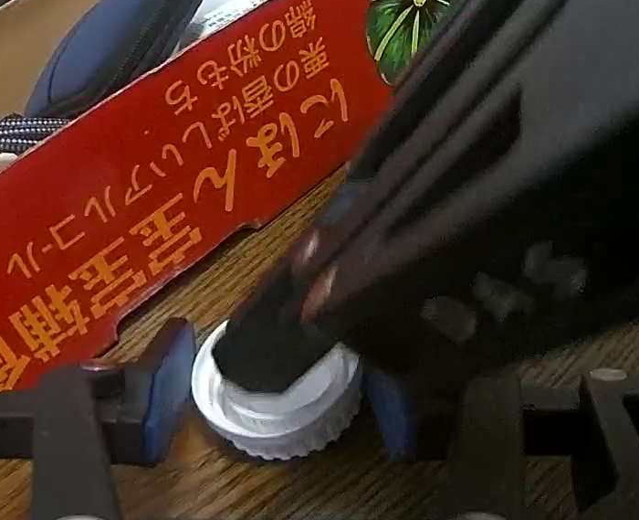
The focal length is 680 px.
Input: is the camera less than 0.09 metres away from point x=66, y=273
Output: no
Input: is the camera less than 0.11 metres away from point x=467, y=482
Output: yes
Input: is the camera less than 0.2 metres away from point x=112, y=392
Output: yes
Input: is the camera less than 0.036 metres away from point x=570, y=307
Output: no
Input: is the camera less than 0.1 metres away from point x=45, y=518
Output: yes
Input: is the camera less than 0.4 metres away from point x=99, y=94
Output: yes
